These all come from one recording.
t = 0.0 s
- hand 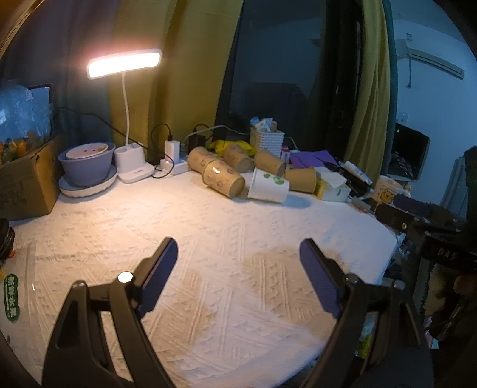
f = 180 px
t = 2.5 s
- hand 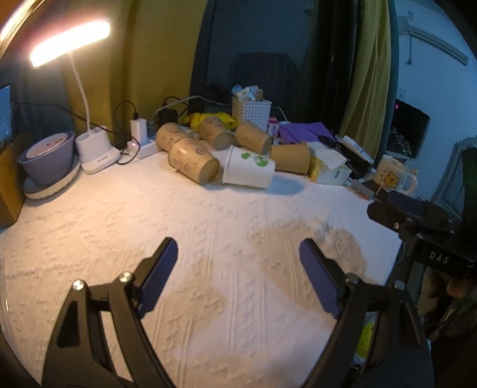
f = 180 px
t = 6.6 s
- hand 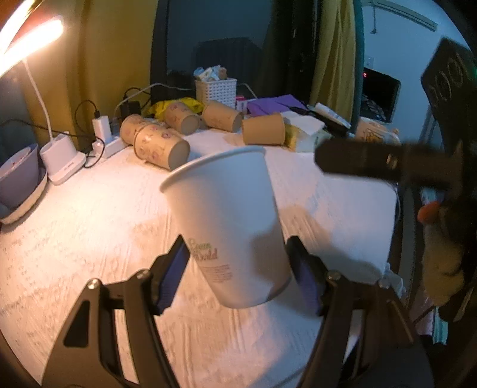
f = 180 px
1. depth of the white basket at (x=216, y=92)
Around 45.7 cm.
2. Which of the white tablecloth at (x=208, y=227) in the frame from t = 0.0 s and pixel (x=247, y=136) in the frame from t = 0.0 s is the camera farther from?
Pixel (x=247, y=136) in the frame from t = 0.0 s.
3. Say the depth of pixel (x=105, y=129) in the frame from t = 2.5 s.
Around 34.1 cm.
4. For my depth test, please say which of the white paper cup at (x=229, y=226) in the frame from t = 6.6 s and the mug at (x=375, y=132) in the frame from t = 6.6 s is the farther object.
The mug.
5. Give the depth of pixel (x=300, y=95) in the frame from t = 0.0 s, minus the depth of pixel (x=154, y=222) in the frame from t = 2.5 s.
69.3 cm.
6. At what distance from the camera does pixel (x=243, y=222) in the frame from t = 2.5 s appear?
Around 27.1 cm.
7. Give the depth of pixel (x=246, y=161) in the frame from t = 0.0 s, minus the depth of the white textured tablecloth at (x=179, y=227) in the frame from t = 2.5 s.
29.3 cm.
